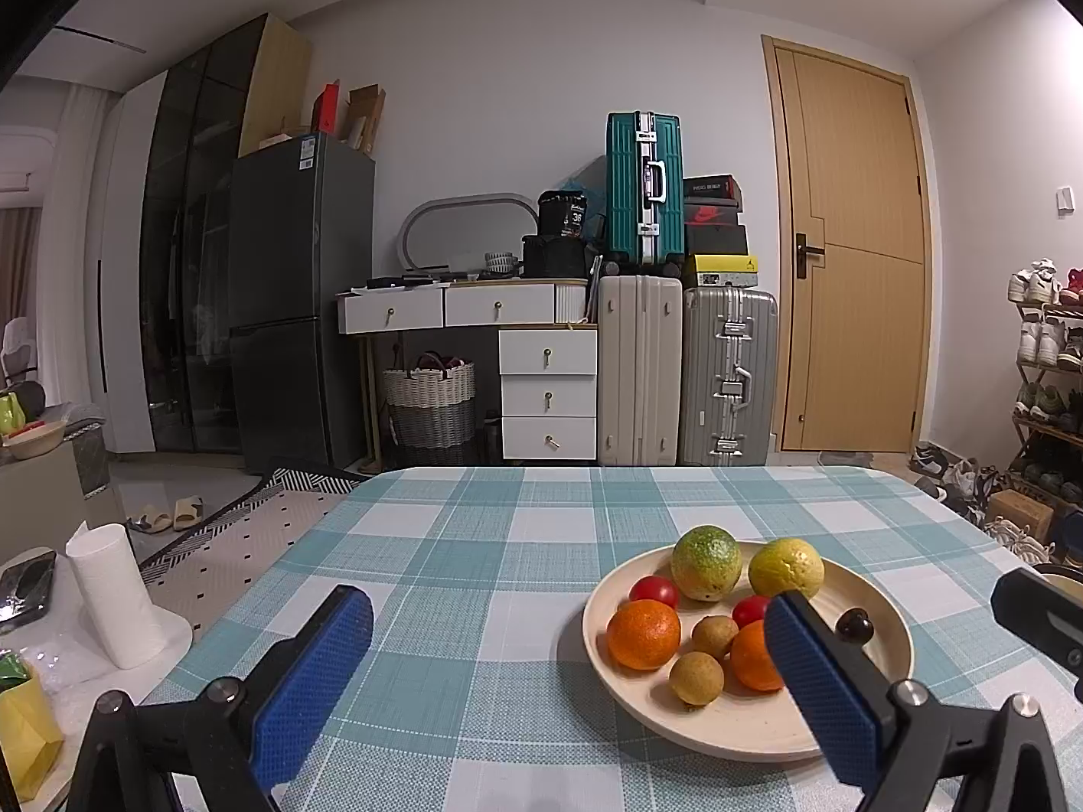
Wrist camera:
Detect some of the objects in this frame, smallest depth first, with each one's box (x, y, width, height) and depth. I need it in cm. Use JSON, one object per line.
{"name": "beige round plate", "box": [582, 542, 332, 220], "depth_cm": 19.4}
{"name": "orange fruit", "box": [729, 620, 55, 73], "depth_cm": 20.9}
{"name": "orange fruit", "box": [605, 600, 76, 70], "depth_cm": 22.9}
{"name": "dark purple grape", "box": [836, 607, 39, 38], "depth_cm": 23.0}
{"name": "red cherry tomato", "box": [732, 595, 38, 34], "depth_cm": 25.1}
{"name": "yellow lemon", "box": [749, 538, 75, 60], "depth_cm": 26.7}
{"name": "red cherry tomato", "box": [629, 576, 50, 32], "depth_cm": 27.5}
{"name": "black refrigerator", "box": [229, 132, 145, 342], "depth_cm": 144.7}
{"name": "green suitcase", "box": [605, 111, 80, 166], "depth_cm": 151.9}
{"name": "silver suitcase", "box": [680, 287, 99, 178], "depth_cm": 153.6}
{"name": "silver suitcase", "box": [598, 276, 85, 190], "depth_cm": 155.6}
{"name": "woven laundry basket", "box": [383, 353, 95, 112], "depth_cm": 167.7}

